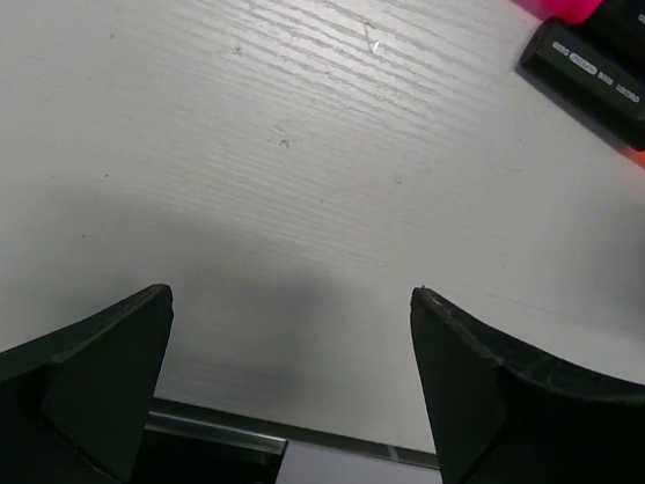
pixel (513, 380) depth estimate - 3.0 inches
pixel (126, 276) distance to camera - 7.9 inches
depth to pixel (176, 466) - 8.6 inches
